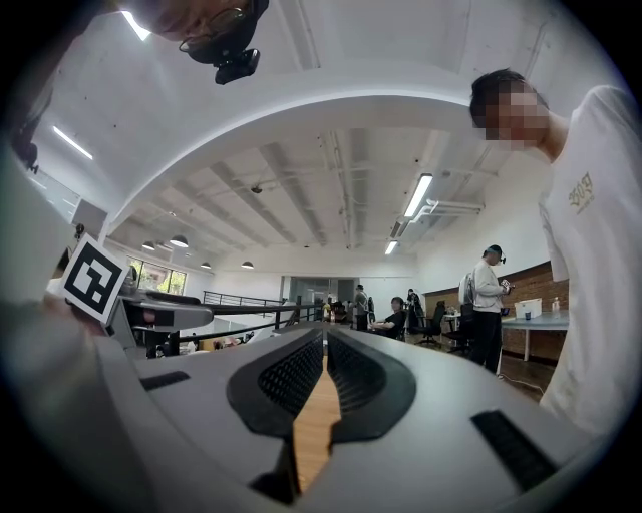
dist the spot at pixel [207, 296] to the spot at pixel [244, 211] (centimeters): 497
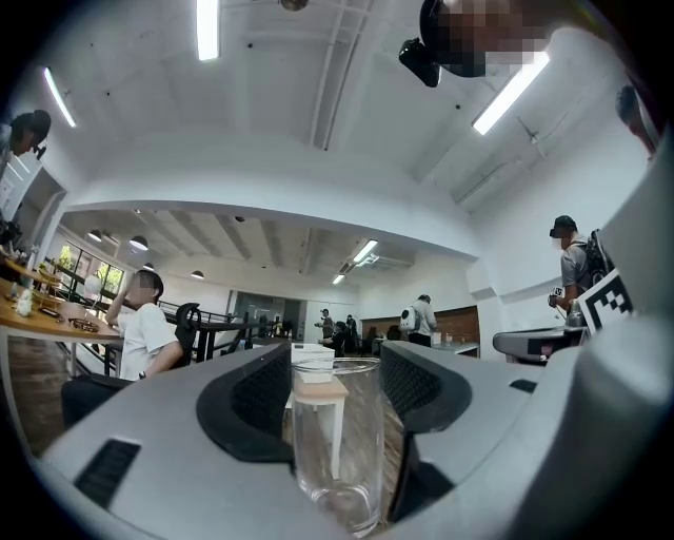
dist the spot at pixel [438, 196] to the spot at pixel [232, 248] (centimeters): 701
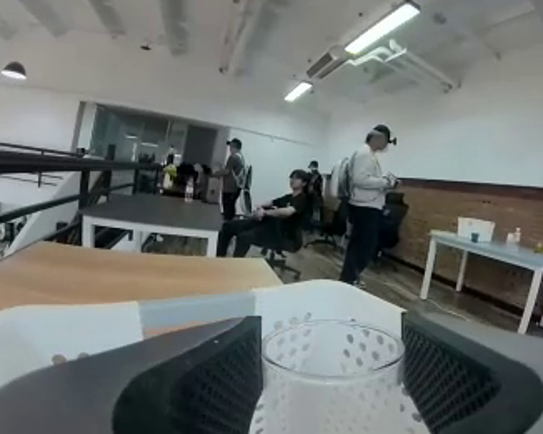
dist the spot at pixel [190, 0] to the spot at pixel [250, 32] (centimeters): 111
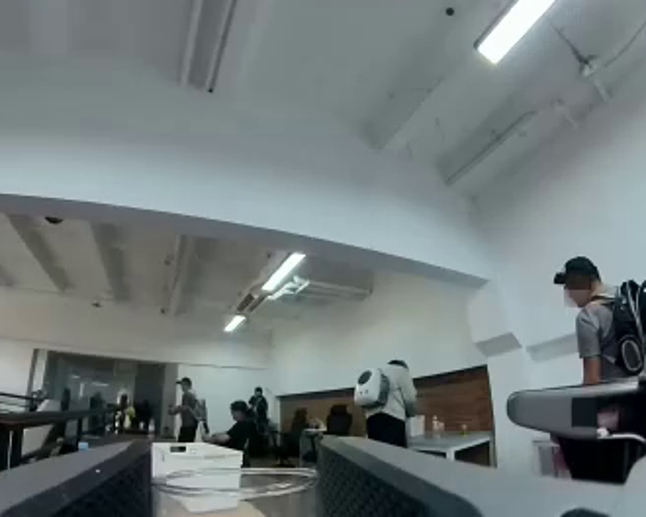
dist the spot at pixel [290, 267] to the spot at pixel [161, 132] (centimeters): 245
